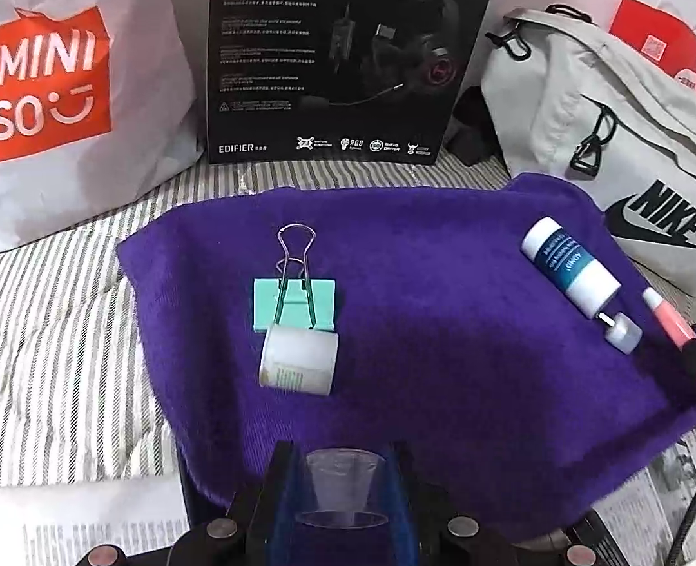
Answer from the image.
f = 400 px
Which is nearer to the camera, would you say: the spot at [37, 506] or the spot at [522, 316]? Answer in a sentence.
Depth-wise, of the spot at [37, 506] and the spot at [522, 316], the nearer is the spot at [37, 506].
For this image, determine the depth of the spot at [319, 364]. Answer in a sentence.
Measured from the camera, the spot at [319, 364] is 16.2 centimetres away.
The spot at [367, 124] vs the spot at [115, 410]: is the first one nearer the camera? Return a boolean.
false
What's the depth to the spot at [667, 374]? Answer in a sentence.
The distance between the lens and the spot at [667, 374] is 22.1 centimetres.
